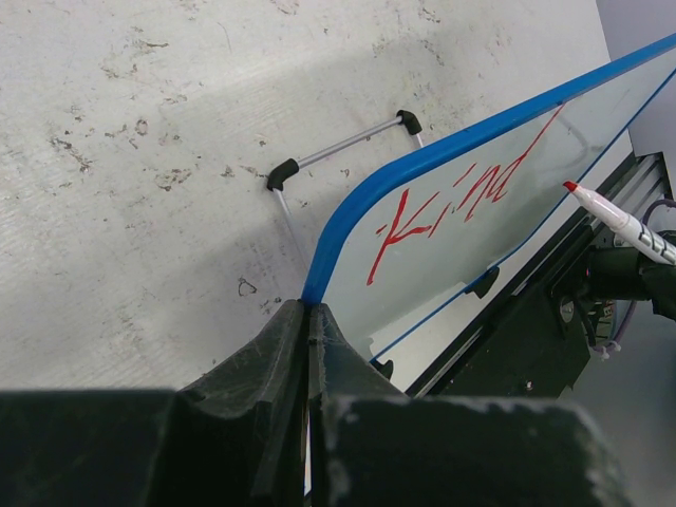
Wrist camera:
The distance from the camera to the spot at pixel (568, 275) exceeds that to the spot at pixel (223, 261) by 25.0cm.
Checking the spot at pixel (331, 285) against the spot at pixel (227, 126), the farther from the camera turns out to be the spot at pixel (227, 126).
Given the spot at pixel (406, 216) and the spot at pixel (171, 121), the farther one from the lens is the spot at pixel (171, 121).
